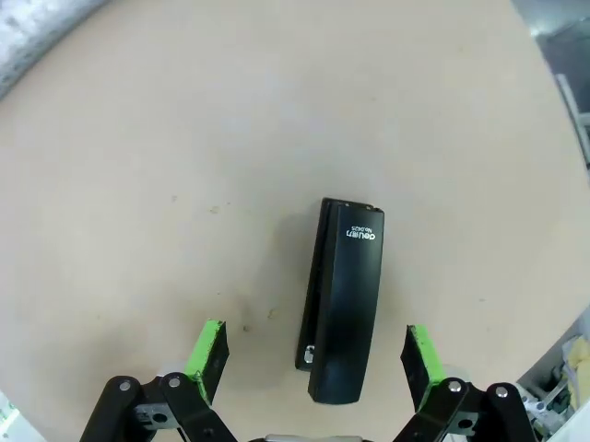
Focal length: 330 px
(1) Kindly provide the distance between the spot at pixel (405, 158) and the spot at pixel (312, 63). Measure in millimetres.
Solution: That's roughly 87 mm.
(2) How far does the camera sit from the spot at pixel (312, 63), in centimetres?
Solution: I'd estimate 19.5 cm.
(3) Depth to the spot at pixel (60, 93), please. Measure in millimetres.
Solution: The depth is 179 mm.
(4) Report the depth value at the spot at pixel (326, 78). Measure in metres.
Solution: 0.198 m or so.
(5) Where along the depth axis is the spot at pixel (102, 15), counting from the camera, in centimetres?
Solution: Close to 17.3 cm.
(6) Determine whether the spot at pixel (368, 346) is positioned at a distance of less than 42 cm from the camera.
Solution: Yes
